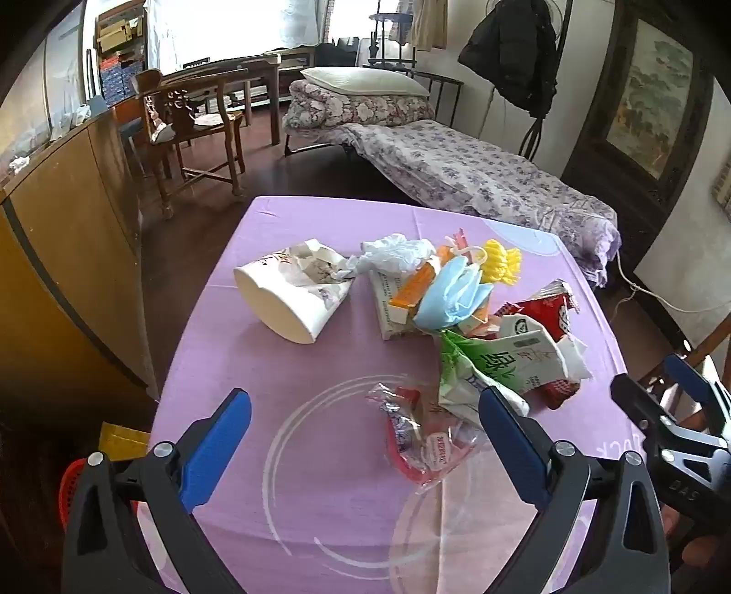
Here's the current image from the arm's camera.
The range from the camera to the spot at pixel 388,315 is 8.9 in.
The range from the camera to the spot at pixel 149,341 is 29.0 in.
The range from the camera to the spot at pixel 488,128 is 53.8 in.
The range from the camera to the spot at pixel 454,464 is 5.3 in.
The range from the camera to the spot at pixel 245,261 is 11.0 in.
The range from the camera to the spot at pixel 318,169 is 59.1 in.
